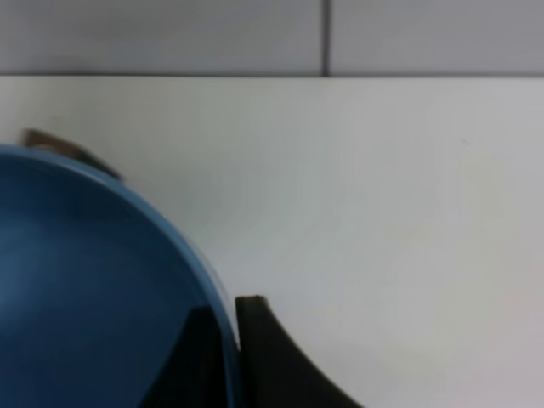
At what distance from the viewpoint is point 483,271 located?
296 mm

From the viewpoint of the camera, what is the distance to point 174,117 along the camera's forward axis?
0.354m

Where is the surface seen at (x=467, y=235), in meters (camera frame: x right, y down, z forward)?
(0.115, 0.016, 0.302)

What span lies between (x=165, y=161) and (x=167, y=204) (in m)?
0.031

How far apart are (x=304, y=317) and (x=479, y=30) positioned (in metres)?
0.195

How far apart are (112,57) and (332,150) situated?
166mm

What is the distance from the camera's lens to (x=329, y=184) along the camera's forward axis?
320 millimetres

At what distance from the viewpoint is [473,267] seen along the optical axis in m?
0.297

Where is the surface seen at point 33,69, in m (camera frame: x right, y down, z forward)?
(-0.174, -0.102, 0.381)

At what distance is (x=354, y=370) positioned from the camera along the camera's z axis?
29.1 cm

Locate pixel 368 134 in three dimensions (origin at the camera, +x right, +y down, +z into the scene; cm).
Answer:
(6.3, -4.6, 32.6)

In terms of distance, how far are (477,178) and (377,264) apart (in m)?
0.080

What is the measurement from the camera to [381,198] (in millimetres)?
314

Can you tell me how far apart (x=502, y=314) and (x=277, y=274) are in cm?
12.8

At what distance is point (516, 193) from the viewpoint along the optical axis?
305mm

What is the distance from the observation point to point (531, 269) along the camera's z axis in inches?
11.52

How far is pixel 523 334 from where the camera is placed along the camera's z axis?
11.19 inches

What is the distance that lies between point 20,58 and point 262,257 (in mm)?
226
